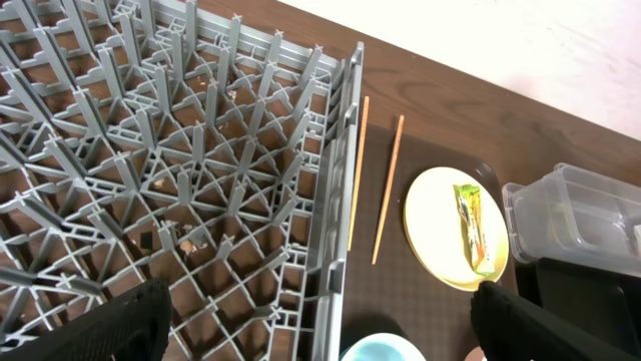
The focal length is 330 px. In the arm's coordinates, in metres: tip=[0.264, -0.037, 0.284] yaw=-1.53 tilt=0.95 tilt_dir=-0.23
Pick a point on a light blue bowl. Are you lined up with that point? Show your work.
Light blue bowl: pixel (386, 341)
Going straight down, the gripper lands at: (222, 322)
Error right in the image: about 0.173 m
Error up in the image: about -0.015 m
Image right, in the arm's axes = (cos(yaw), sin(yaw)) = (cos(-1.53), sin(-1.53)) = (0.041, -0.999)
Image up, in the arm's axes = (-sin(yaw), cos(yaw)) = (0.999, 0.041)
Move = error right * image right + error up * image up = 0.173 * (0.041, -0.999) + (-0.015) * (0.999, 0.041) = (-0.008, -0.173) m
Goal = tip + move = (0.264, -0.037) + (-0.008, -0.173) = (0.256, -0.210) m
Distance to move = sqrt((-0.008)^2 + (-0.173)^2) = 0.173 m
Lined up (within 0.02 m)? 0.173 >= 0.02, so no
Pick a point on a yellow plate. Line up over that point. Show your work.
Yellow plate: pixel (433, 219)
Going straight down, the gripper lands at: (222, 322)
Error right in the image: about 0.283 m
Error up in the image: about 0.149 m
Image right, in the arm's axes = (cos(yaw), sin(yaw)) = (cos(-1.53), sin(-1.53)) = (0.041, -0.999)
Image up, in the arm's axes = (-sin(yaw), cos(yaw)) = (0.999, 0.041)
Move = error right * image right + error up * image up = 0.283 * (0.041, -0.999) + 0.149 * (0.999, 0.041) = (0.160, -0.277) m
Goal = tip + move = (0.264, -0.037) + (0.160, -0.277) = (0.424, -0.314) m
Distance to move = sqrt(0.160^2 + (-0.277)^2) = 0.320 m
Lined up before the move (within 0.02 m)? 0.320 >= 0.02, so no
